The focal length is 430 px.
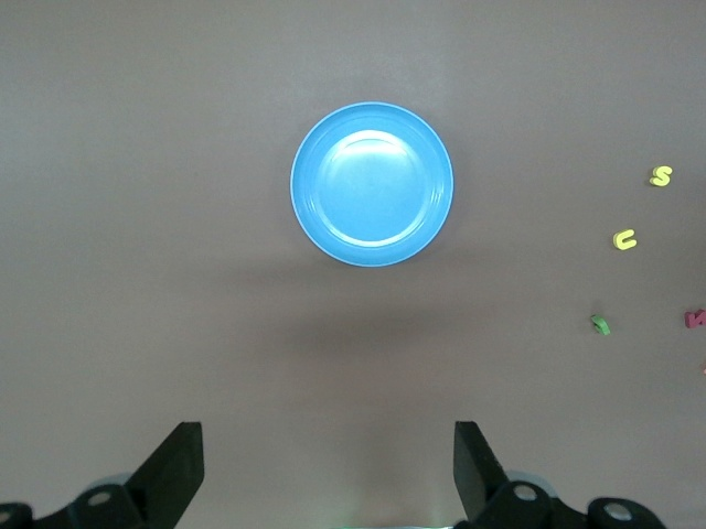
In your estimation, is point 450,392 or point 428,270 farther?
point 450,392

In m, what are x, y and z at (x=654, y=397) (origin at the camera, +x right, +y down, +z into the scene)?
(0.428, 0.184, 0.607)

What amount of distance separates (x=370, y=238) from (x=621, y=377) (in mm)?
410

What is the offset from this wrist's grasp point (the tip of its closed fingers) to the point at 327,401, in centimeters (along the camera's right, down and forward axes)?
(-3.2, 12.8, 44.7)

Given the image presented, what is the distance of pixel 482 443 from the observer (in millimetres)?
130

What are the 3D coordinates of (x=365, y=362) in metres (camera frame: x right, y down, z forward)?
(0.013, 0.130, 0.597)

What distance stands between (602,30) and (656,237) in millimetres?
267

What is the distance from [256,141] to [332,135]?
97 millimetres

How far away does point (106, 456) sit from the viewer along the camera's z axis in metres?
0.636

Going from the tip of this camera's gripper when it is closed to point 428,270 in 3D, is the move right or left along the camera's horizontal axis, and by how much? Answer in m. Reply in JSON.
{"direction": "right", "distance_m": 0.106}

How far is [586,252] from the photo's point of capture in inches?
22.05

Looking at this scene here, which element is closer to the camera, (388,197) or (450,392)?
(388,197)

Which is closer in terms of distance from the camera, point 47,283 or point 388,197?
point 388,197

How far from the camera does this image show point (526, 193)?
543mm

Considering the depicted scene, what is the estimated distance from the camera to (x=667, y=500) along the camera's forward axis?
647 millimetres

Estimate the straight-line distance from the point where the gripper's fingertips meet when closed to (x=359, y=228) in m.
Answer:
0.399

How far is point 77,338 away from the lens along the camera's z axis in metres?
0.593

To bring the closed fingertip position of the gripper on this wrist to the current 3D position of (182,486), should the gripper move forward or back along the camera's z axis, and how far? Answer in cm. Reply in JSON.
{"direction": "back", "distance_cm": 3.0}

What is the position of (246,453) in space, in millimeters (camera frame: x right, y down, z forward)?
(-163, 274, 632)

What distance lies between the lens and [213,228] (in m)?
0.556

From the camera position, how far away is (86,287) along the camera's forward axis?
576mm

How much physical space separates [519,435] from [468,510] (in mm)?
555

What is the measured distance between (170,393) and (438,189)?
469mm

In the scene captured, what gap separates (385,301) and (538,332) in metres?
0.216

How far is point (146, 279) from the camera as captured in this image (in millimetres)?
572
